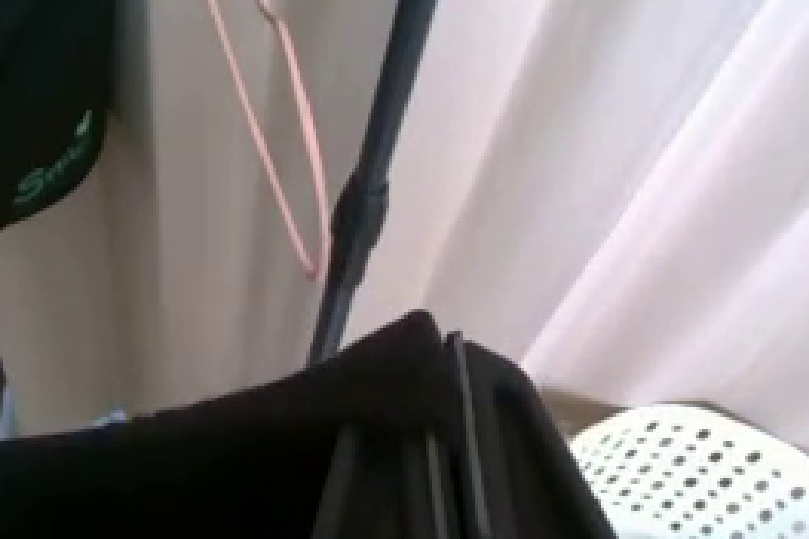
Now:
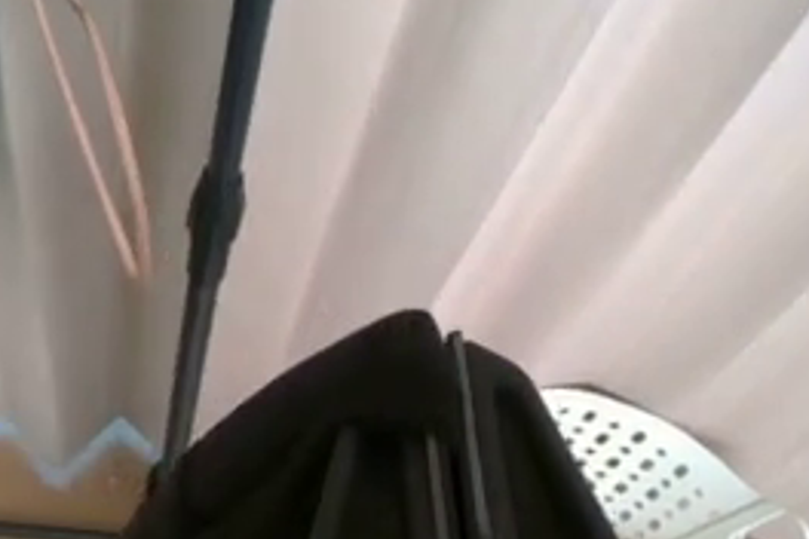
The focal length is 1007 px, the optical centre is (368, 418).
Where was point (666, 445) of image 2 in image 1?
[782, 466]
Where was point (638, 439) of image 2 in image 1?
[753, 459]
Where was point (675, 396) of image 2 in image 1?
[796, 417]
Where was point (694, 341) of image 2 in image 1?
out of view
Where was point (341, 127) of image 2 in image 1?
[472, 138]
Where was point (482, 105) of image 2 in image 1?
[616, 118]
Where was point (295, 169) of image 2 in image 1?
[425, 180]
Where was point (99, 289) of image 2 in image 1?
[225, 294]
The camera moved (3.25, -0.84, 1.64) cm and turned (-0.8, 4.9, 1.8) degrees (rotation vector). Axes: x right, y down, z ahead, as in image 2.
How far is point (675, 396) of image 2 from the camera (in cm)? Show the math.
Same point in image 1: (796, 417)
Lens distortion: small
Without the rotation = (796, 417) rotated by (0.8, -4.9, -1.8) degrees = (697, 391)
Shift in x = 697 - 675 = 22 px
Pixels from centre = 697 - 368 = 329 px
Depth = (focal length * move right - pixels from centre * move ahead) / shift = (1007 * 3.25 - 329 * 1.64) / 22 = (3272.75 - 539.56) / 22 = 2733.19 / 22 = 124.2 cm
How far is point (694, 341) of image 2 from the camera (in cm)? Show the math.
Same point in image 1: out of view, so can't triangulate
Estimated depth ~ 116.0 cm
